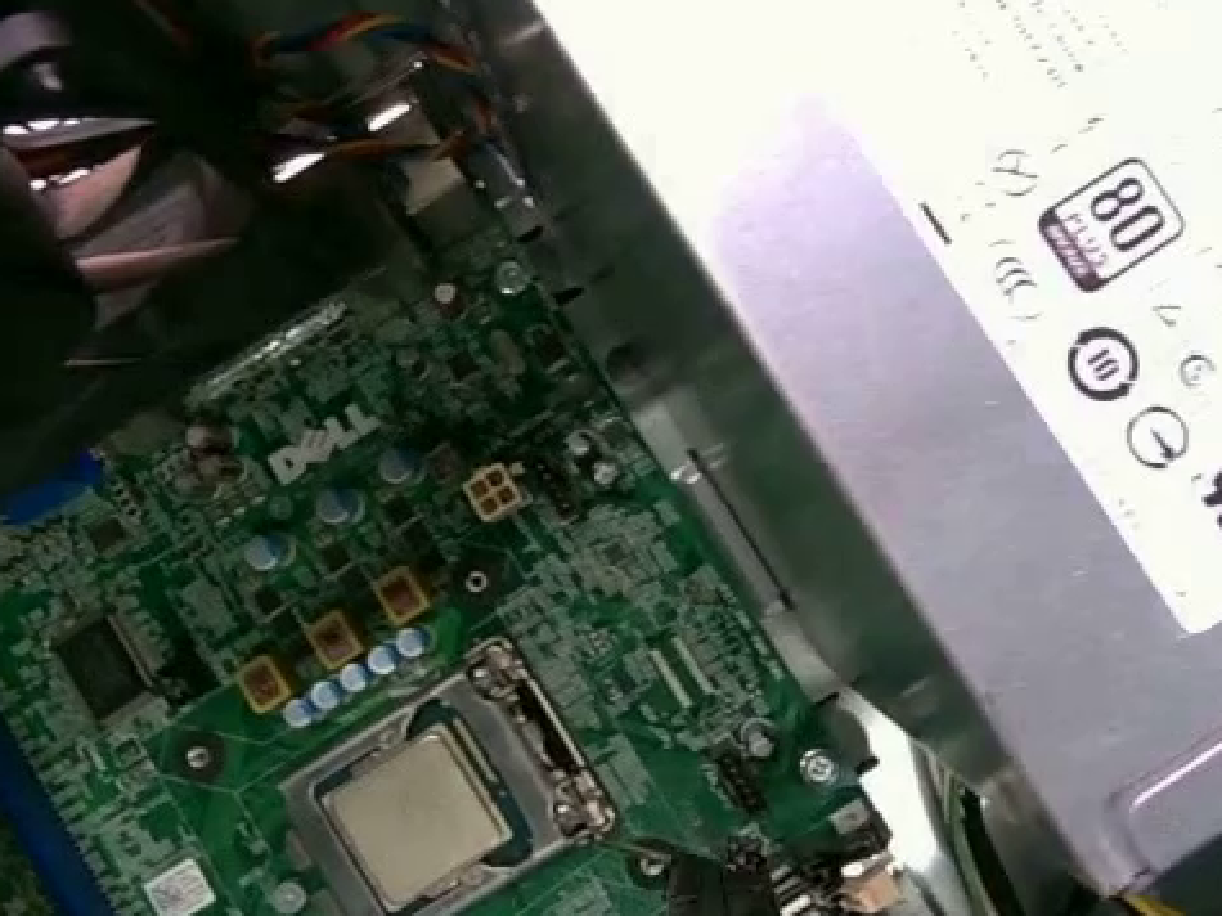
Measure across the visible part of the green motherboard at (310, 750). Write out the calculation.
Actual span ~ 16.0 cm
Endpoints: (98, 881), (693, 517)
Span in the image = sqrt((693 - 98)**2 + (881 - 517)**2) = 698 px
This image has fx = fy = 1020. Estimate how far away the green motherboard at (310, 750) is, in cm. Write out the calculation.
Distance from the camera = focal length * actual span / span in the image = 1020 * 16.0 / 698 = 23.4 cm
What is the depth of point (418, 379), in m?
0.237
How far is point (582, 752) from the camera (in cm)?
23.2
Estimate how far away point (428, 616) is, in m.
0.233
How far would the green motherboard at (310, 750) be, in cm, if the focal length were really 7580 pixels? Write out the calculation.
Distance from the camera = focal length * actual span / span in the image = 7580 * 16.0 / 698 = 173.8 cm
